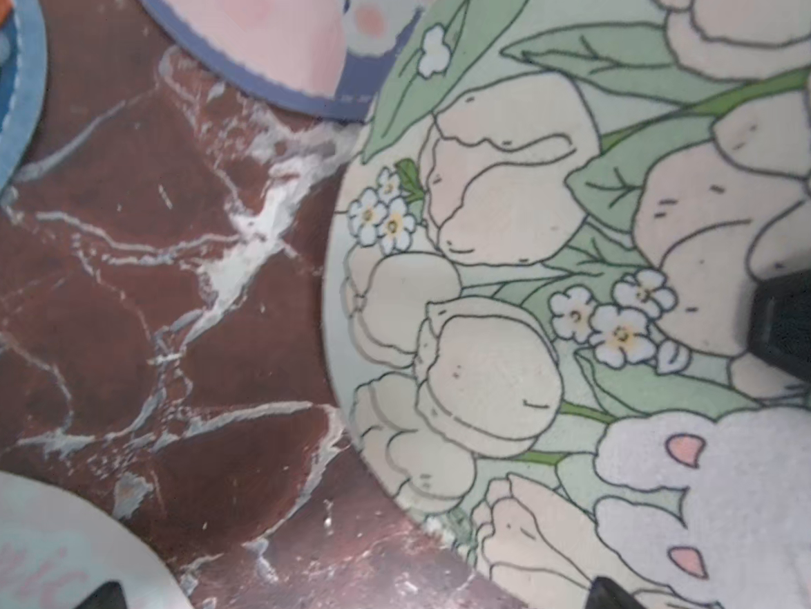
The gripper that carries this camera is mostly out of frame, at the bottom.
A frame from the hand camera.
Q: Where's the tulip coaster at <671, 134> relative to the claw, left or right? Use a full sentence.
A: Relative to the gripper, the tulip coaster at <671, 134> is on the right.
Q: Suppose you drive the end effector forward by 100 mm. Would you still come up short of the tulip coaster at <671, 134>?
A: No
